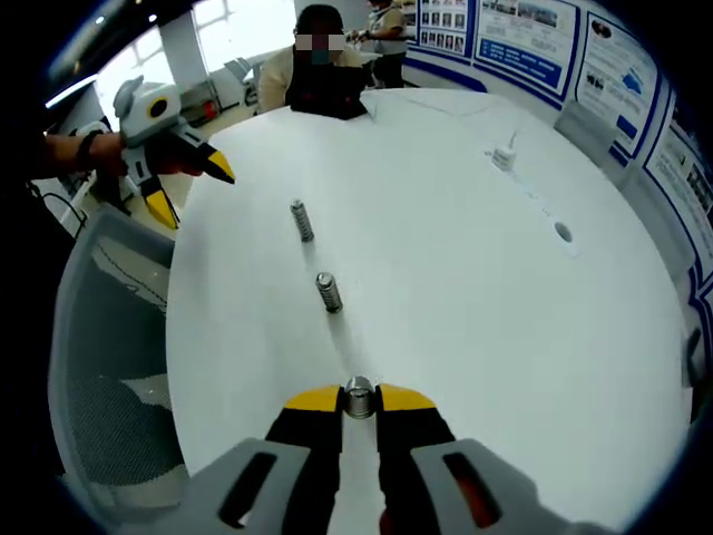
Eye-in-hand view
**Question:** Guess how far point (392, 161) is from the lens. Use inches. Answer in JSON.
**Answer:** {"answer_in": 13.8}

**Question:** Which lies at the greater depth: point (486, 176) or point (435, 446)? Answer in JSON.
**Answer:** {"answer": "point (486, 176)"}

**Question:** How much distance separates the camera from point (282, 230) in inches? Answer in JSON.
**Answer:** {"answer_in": 11.2}

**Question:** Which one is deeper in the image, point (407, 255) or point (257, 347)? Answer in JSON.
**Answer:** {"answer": "point (407, 255)"}

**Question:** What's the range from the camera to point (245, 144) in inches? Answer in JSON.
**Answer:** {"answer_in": 17.2}

